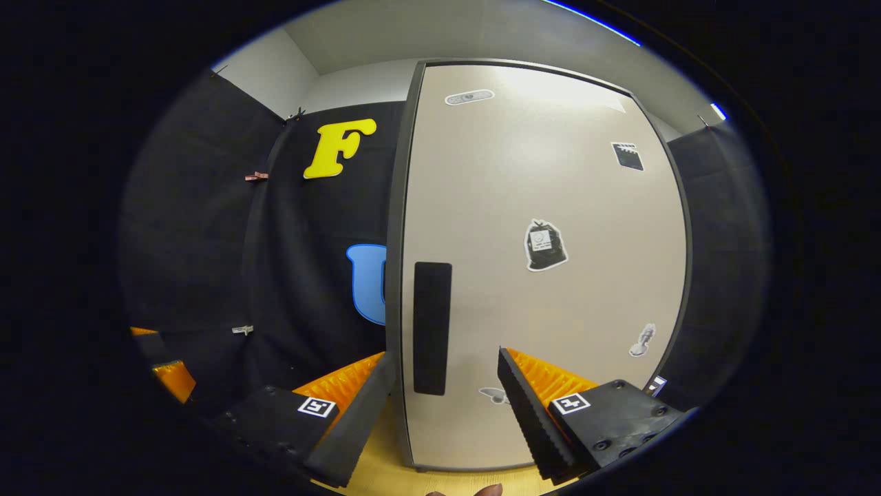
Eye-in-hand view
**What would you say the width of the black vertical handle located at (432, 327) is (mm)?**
I'd put it at 33 millimeters.

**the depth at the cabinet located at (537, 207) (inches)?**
Maybe 7.1 inches.

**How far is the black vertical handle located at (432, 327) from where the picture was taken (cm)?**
Approximately 18.8 centimeters.

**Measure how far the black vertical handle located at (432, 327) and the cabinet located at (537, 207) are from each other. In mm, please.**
The distance is about 154 millimeters.

